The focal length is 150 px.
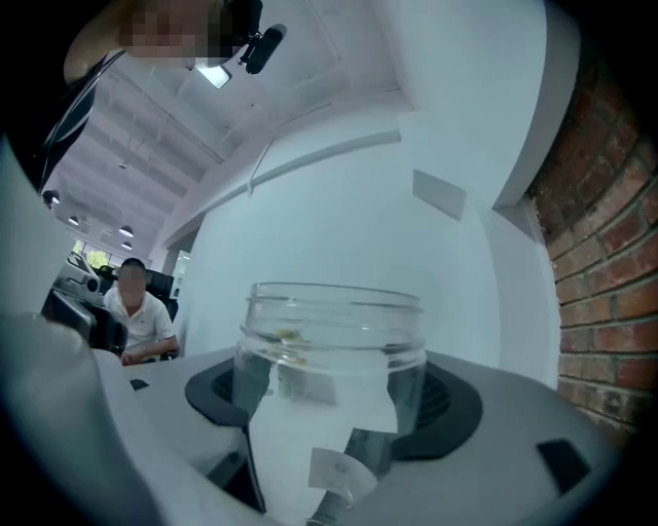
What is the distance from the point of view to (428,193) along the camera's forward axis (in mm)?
527

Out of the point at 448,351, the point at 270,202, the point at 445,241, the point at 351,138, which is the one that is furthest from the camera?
the point at 270,202

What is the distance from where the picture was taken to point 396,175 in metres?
0.69

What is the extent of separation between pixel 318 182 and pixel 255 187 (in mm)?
746

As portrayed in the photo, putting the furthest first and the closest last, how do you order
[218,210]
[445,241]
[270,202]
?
[218,210]
[270,202]
[445,241]

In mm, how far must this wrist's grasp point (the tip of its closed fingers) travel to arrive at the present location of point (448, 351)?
530

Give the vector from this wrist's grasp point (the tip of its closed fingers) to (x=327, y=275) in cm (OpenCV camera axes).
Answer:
(-0.2, -0.4, 55.7)

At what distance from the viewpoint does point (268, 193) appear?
112.3 cm

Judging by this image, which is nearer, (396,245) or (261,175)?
(396,245)

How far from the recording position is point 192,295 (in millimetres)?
1178

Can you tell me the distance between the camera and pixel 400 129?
0.66 meters

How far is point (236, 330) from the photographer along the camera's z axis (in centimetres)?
78.2

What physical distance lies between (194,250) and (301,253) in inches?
64.92

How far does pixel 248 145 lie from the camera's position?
1.90 m

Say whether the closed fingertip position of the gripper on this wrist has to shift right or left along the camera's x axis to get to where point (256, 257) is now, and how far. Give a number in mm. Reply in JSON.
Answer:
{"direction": "left", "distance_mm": 448}

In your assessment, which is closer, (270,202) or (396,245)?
(396,245)

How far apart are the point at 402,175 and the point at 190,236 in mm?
3783

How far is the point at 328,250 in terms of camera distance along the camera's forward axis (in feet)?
2.32

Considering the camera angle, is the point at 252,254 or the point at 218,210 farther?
the point at 218,210

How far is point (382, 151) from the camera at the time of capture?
0.79 m

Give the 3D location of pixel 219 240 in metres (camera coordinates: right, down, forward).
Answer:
(-1.009, -0.218, 1.238)

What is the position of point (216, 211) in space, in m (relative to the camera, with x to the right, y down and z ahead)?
(-1.358, -0.643, 1.563)

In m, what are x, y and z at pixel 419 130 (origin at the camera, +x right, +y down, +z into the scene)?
(0.424, -0.628, 0.529)

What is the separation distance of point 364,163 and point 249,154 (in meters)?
1.75

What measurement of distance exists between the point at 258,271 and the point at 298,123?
1.71m

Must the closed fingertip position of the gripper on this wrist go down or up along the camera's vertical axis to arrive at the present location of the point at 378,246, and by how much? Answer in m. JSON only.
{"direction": "up", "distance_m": 0.129}

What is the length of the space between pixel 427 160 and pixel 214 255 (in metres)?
1.61
